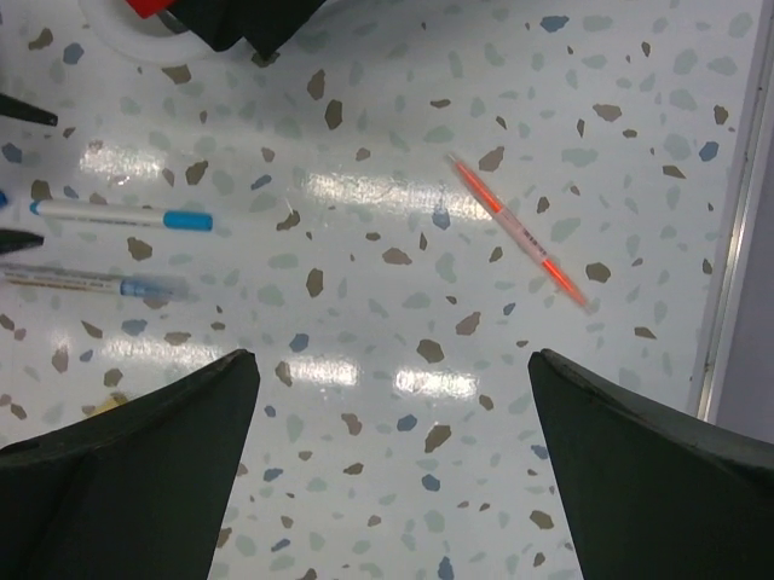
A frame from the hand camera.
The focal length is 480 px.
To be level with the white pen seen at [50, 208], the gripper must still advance 180 mm.
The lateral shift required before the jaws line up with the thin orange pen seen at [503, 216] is 77 mm to the right.
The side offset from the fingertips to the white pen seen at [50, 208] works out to 245 mm to the left.
